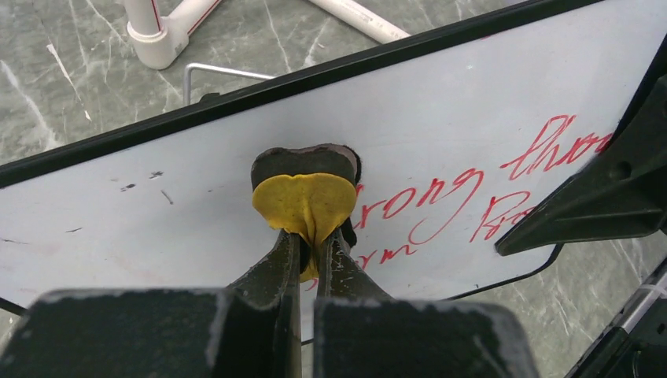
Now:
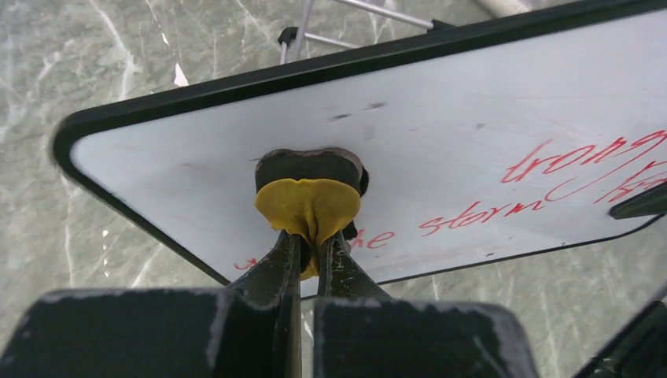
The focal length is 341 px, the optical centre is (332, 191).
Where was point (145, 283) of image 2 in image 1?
hidden
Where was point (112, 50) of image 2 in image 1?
[34, 130]
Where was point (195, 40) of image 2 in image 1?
[117, 114]
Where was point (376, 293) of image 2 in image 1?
on the gripper
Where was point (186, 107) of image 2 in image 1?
moved
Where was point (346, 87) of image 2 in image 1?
[117, 161]
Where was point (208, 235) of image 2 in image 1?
hidden
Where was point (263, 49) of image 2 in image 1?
hidden
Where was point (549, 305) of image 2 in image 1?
hidden
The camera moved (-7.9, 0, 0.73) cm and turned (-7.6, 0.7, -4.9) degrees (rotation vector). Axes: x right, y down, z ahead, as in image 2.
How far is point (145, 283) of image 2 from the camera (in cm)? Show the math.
Same point in image 1: hidden, so can't triangulate
Depth ≈ 24.8 cm
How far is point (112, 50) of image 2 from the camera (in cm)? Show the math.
Same point in image 1: (34, 130)
Lens distortion: small
Without the rotation = (34, 130) rotated by (7.6, -0.7, 4.9) degrees = (23, 54)
Shift in x = 23 - 112 = -89 px
Pixels from centre = 23 - 332 = -309 px
Depth = (focal length × move right - pixels from centre × move ahead) / shift = (341 × (-7.9) - (-309) × 0.73) / (-89) = (-2693.9 - (-225.57)) / (-89) = -2468.33 / (-89) = 27.7 cm
